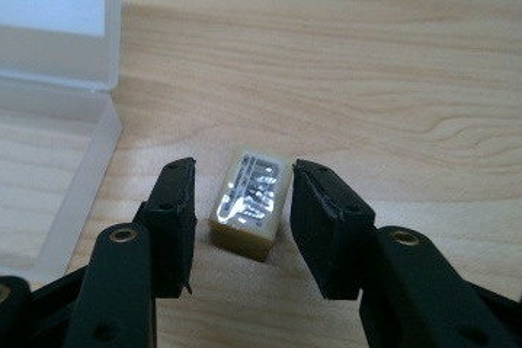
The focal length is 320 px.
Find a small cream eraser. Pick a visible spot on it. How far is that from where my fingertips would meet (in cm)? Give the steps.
Where the fingertips would meet: at (242, 193), depth ~ 11.2 cm
Small cream eraser: at (245, 217), depth ~ 10.5 cm
Ahead = object depth - fingertip depth = 10.5 - 11.2 = -0.7 cm
Right of the fingertips ~ 0.0 cm
Down from the fingertips ~ 0.8 cm
Total distance = sqrt(ahead**2 + right**2 + down**2) = sqrt((-0.7)**2 + 0.0**2 + 0.8**2) = 1.1 cm
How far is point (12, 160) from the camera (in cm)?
13.3
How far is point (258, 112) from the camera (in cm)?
14.2
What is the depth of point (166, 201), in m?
0.075
